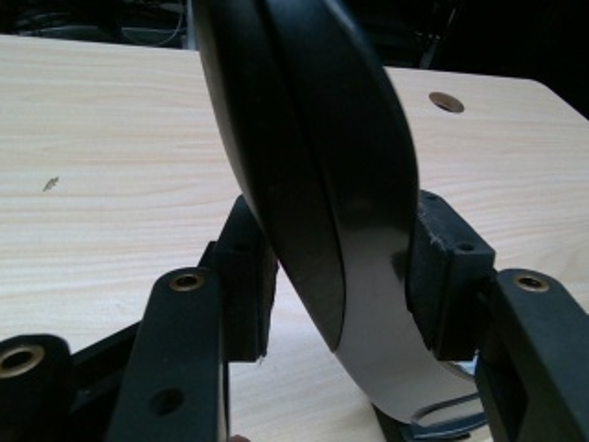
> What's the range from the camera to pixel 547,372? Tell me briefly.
The depth of pixel 547,372 is 2 inches.
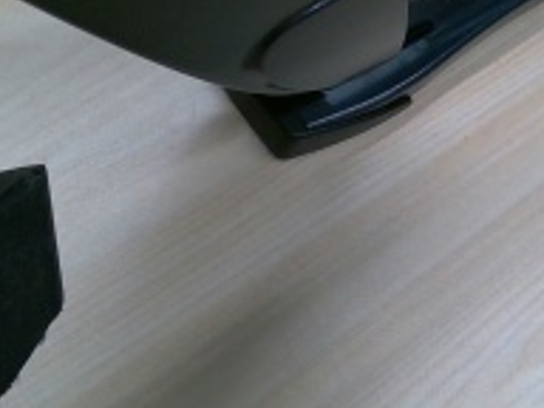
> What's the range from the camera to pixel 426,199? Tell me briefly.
The depth of pixel 426,199 is 8 inches.
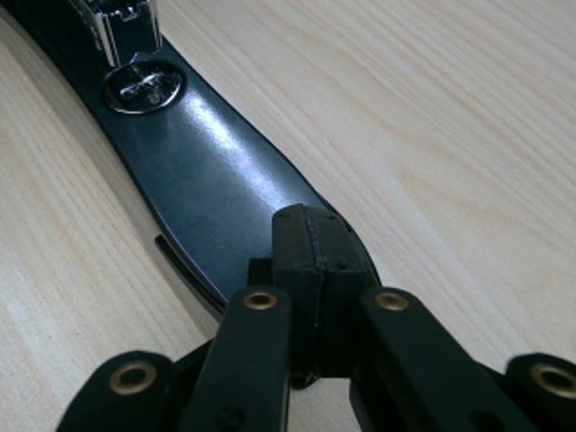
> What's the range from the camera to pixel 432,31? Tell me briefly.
The depth of pixel 432,31 is 8 inches.
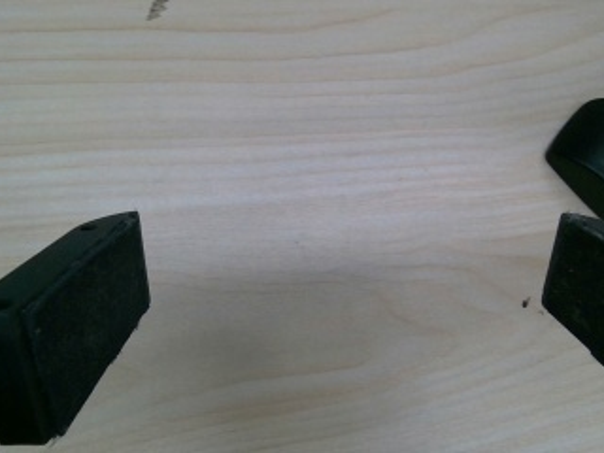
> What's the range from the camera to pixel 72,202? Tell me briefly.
The depth of pixel 72,202 is 6 inches.
